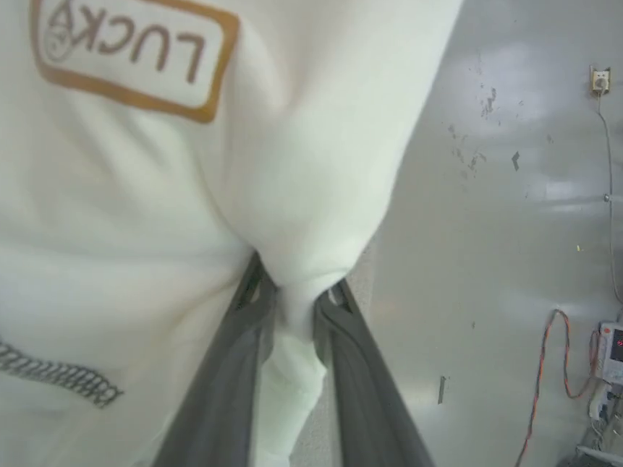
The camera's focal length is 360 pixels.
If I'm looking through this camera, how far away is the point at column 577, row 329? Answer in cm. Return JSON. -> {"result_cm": 156}
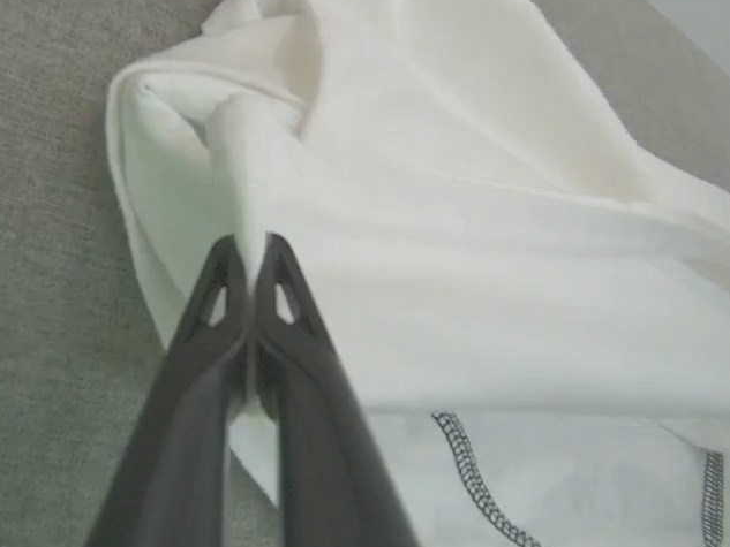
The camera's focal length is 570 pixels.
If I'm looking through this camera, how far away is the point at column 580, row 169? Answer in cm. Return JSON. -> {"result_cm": 27}
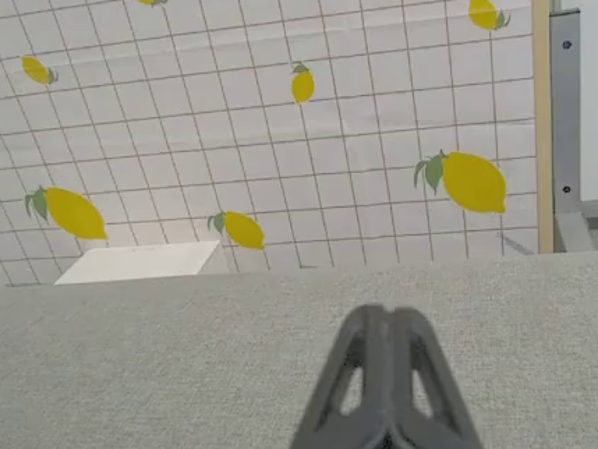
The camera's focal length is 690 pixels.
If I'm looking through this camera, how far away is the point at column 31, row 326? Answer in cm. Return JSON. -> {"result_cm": 43}
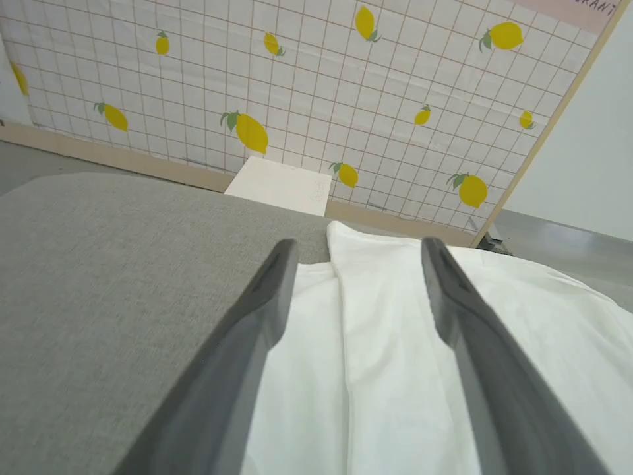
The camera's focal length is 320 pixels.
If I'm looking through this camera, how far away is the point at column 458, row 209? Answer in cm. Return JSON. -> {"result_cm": 88}
